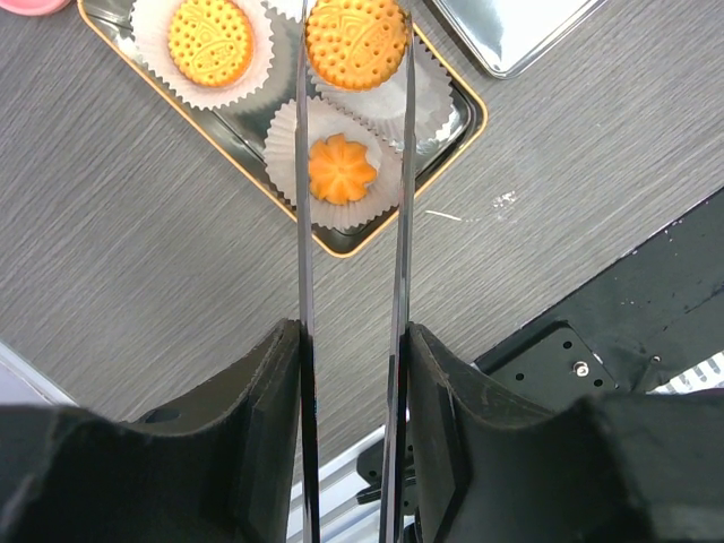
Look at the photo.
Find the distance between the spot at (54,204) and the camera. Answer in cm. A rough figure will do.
about 30cm
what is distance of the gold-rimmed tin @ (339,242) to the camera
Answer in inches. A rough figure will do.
about 12in
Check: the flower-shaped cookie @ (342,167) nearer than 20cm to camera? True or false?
false
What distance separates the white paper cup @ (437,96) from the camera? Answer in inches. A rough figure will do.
about 10in
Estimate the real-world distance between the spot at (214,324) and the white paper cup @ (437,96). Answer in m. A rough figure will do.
about 0.22m
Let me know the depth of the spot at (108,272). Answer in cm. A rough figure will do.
about 32cm
